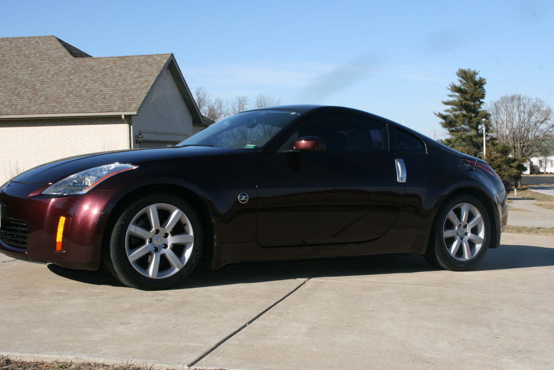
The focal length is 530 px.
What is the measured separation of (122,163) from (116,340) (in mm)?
1477

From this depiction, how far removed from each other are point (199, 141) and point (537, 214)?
16.9m

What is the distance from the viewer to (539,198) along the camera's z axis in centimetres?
3946

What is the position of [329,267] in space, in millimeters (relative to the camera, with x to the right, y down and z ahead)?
(518, 813, 5180)

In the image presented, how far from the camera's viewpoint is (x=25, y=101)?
827 inches

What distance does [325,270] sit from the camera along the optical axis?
5.05 meters

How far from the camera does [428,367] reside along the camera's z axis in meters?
2.60

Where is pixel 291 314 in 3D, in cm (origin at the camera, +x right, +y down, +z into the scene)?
(10, 84, 346)

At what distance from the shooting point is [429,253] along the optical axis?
16.6 feet

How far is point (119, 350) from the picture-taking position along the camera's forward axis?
268cm

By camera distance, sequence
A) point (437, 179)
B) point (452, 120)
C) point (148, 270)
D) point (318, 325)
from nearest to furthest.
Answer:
1. point (318, 325)
2. point (148, 270)
3. point (437, 179)
4. point (452, 120)

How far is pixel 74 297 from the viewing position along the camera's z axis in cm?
372

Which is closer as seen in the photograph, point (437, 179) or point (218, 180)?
point (218, 180)

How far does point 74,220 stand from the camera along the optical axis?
3673 millimetres

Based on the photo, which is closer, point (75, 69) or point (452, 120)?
point (75, 69)

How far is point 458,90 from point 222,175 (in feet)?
187

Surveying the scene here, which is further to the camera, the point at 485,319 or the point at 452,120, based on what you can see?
the point at 452,120

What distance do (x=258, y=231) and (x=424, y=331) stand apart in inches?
59.6

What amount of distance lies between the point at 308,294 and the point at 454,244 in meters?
1.81

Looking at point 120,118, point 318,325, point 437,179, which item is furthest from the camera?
point 120,118

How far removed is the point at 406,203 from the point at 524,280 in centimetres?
132

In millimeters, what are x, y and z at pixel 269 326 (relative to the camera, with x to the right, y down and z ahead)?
(-45, 851, 3185)

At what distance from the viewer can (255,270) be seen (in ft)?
16.2
